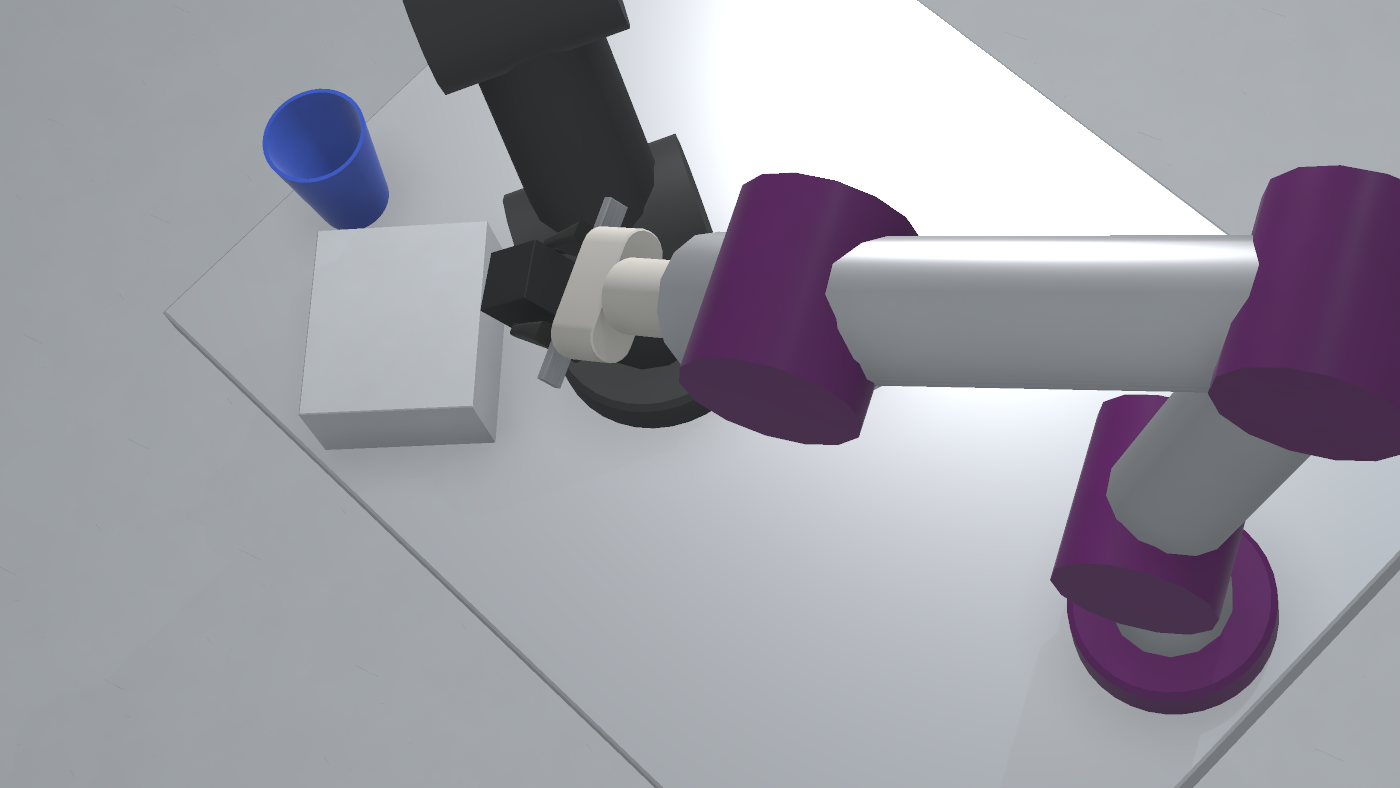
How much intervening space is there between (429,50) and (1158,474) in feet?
1.621

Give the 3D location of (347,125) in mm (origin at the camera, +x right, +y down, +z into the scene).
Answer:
(-248, -189, 2140)

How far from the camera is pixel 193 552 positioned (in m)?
2.808

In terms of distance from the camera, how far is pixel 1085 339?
4.852ft

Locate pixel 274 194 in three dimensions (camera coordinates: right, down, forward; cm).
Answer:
(-41.3, -19.4, 295.3)

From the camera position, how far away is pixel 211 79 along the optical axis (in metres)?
3.024

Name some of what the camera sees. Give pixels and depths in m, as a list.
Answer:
- cup [327, 157]: 2.171 m

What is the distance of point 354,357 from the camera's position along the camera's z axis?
2057 mm

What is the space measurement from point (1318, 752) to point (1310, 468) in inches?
24.89

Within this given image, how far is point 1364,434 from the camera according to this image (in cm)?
144.3

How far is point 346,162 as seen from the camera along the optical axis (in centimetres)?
208.3

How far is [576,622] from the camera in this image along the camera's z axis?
2011 mm

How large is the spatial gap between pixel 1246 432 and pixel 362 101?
163.7 centimetres

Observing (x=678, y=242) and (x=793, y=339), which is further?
(x=678, y=242)

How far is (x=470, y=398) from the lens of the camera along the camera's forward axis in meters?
2.026

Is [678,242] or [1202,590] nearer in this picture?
[1202,590]

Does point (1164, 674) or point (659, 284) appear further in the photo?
point (1164, 674)

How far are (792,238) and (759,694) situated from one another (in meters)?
0.498
